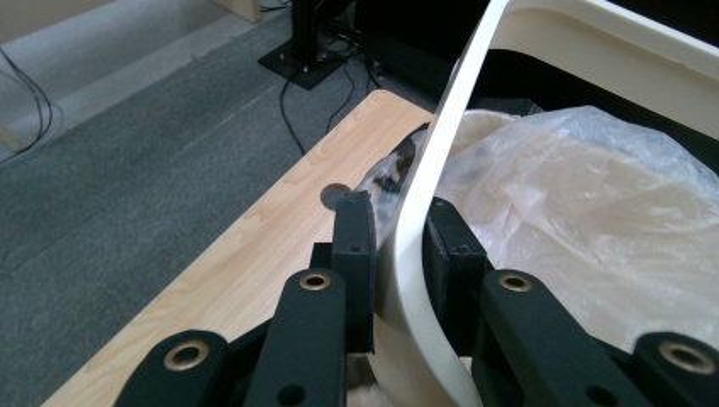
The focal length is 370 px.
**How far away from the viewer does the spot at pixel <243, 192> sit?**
1.296 metres

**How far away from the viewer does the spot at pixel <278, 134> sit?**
1.463 metres

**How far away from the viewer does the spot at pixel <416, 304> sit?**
0.081 metres

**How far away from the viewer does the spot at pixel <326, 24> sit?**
1.788 metres

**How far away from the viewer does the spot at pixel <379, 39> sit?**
1.573 metres

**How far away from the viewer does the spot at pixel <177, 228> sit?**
1.193 metres

